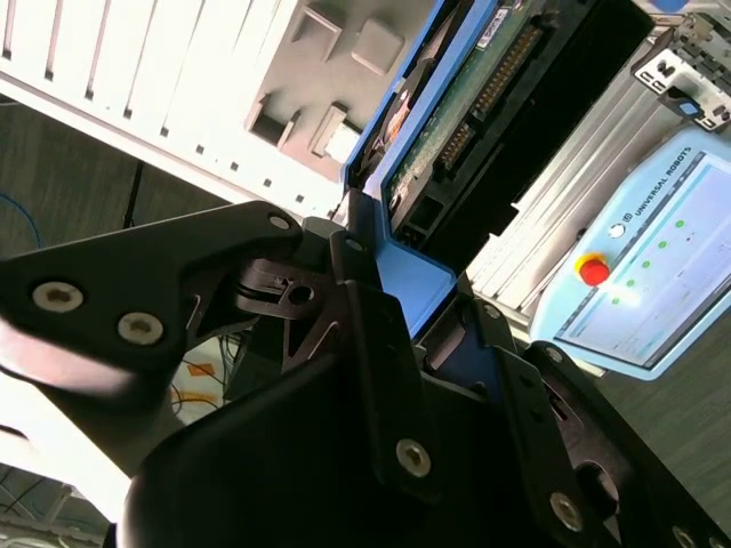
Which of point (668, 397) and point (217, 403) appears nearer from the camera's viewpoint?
point (217, 403)

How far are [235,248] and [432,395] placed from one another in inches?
1.97

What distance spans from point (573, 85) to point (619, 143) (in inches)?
17.39

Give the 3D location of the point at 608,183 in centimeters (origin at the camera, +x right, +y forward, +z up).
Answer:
(27.4, 50.4, 9.9)

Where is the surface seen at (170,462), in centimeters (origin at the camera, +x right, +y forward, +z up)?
(-2.4, 5.6, -2.4)

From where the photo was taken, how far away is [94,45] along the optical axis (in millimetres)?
439

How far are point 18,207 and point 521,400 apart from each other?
5.749 ft

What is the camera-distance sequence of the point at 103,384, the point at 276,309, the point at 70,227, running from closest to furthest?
the point at 103,384 → the point at 276,309 → the point at 70,227

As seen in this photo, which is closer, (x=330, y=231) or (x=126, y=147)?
(x=330, y=231)

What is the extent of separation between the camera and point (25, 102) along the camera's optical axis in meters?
0.46

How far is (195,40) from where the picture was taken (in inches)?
17.16

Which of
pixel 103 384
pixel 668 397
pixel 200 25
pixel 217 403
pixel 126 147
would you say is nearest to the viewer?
pixel 103 384

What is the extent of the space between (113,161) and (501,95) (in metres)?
1.48

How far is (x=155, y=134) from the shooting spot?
0.48 metres

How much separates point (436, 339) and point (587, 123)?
438 millimetres

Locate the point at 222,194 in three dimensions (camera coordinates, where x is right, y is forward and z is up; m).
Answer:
(-0.162, 0.514, 0.087)

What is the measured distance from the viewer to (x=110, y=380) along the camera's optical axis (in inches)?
2.48

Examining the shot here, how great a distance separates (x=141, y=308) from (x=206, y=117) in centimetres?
45.6

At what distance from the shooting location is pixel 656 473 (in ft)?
0.31

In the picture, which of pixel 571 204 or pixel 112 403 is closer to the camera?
pixel 112 403

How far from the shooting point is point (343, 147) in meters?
0.47

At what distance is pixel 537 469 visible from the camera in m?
0.08

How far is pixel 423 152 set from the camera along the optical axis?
0.14 metres
